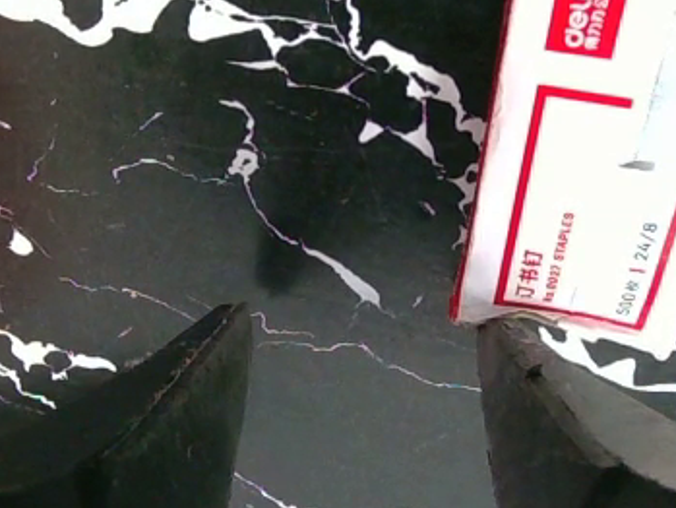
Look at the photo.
Is the camera closer to the point at [671, 398] than to the point at [84, 427]? Return a boolean. -> False
Guess how far the point at [281, 396] is from the lens. Report lengths in centimeters. Digits only. -> 17.4
How much is the distance from the point at [150, 324] to the point at [554, 179]? Report lengths in centimeters. Digits only. -> 9.6
Straight-line distance, the point at [671, 398] to the point at [281, 396]? Report lengths in centimeters. Digits only. -> 8.3
Distance of the point at [620, 369] from the lens? Report lengths in centimeters. Digits only. -> 15.0
Determine whether the point at [150, 324] is positioned at a distance of less than 7 cm from the camera. Return a boolean. -> False
